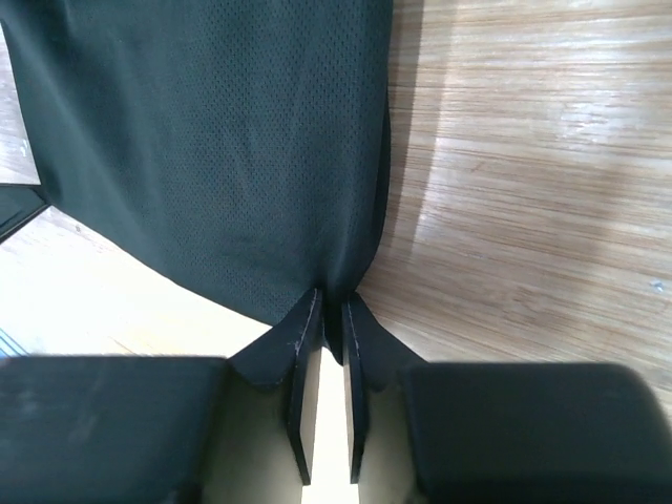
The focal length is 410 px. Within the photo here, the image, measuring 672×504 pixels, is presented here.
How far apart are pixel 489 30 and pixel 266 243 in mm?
97

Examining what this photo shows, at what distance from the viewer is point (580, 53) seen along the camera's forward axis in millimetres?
92

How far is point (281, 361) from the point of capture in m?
0.08

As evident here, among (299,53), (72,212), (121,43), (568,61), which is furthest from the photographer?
(72,212)

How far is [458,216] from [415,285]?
0.093 ft

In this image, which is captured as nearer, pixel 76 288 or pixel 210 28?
pixel 210 28

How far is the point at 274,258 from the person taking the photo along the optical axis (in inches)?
6.07

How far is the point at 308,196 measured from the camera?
5.31 inches

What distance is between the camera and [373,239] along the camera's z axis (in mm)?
134

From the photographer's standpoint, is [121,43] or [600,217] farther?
[121,43]

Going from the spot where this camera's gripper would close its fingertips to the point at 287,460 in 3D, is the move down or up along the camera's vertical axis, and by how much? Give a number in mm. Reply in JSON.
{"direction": "down", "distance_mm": 19}

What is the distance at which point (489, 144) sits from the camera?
0.360 ft

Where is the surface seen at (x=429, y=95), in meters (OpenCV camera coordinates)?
(0.026, -0.044, 0.115)

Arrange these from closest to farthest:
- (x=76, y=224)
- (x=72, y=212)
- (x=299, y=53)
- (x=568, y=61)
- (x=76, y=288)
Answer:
(x=568, y=61) < (x=299, y=53) < (x=72, y=212) < (x=76, y=224) < (x=76, y=288)

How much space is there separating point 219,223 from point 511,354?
4.54 inches

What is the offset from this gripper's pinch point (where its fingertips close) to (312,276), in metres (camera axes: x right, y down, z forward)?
(-0.006, -0.009, -0.002)

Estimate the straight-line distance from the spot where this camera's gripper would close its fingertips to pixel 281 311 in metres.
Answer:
0.03

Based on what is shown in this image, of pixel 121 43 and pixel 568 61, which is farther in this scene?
pixel 121 43

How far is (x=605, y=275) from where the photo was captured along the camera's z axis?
0.336 ft

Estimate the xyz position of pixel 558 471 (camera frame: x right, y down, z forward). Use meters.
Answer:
(0.016, 0.016, 0.029)

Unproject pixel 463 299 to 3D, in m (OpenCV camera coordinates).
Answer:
(0.039, 0.015, 0.128)

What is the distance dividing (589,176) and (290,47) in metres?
0.09

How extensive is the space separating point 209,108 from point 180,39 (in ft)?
0.08

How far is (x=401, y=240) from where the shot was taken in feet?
0.44

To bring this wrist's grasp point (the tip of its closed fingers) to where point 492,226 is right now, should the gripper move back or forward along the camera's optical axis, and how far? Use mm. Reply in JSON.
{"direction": "back", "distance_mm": 34}

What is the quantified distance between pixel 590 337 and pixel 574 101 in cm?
6.1

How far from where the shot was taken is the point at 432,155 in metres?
0.12
